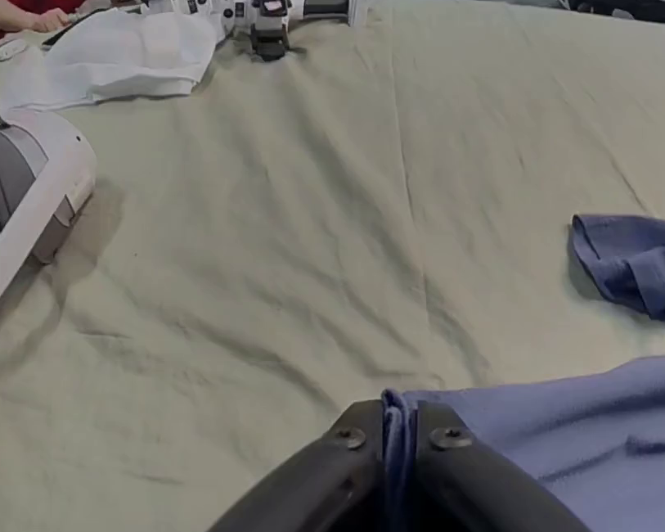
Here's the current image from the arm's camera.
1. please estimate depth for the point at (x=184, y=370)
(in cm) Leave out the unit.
27.0
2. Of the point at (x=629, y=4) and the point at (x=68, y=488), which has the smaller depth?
point at (x=68, y=488)
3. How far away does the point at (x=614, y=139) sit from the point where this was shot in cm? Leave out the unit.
41.6
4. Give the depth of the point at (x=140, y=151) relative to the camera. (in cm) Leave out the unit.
43.2
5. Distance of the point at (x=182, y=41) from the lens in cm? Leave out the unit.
53.5
